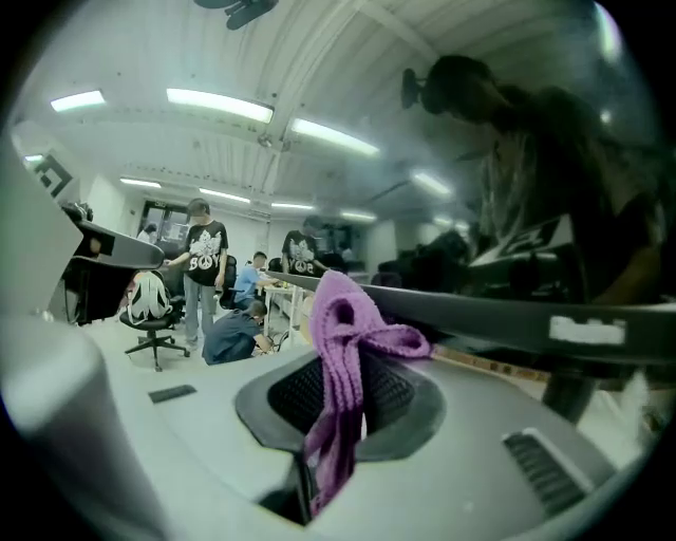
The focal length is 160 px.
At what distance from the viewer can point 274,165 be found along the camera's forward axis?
2.560 meters

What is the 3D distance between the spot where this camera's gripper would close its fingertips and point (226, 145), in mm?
3333

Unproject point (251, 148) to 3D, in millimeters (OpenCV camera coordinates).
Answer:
(-1508, -1956, 2065)

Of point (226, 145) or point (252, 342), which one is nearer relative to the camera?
point (252, 342)

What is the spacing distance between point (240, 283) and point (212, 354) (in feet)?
4.339

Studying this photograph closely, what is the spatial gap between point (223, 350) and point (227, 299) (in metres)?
1.231

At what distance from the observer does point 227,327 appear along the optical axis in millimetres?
1183

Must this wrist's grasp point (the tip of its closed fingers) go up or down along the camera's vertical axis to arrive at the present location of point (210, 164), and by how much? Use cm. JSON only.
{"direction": "up", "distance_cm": 210.4}

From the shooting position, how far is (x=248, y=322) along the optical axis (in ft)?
4.262

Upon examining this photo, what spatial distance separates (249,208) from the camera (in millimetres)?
4225

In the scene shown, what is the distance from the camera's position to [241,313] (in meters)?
1.330

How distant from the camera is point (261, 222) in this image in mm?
5038

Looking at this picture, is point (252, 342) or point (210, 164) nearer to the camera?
point (252, 342)

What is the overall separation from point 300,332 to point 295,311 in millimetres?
232

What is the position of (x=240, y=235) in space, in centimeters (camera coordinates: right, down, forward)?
(-337.2, -103.6, 465.0)

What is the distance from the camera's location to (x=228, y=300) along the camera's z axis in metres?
2.052

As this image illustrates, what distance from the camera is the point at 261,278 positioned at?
2.320 metres

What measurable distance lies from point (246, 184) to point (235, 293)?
8.929ft

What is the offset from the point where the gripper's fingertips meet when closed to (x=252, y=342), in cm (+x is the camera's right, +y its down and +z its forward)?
(-80.3, 63.3, 113.6)

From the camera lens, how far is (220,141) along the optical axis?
69.74 inches

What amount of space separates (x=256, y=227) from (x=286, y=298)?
10.295ft

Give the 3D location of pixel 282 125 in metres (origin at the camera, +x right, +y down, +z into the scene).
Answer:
(-0.810, -1.893, 1.639)

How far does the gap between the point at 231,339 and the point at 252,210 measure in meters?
4.462
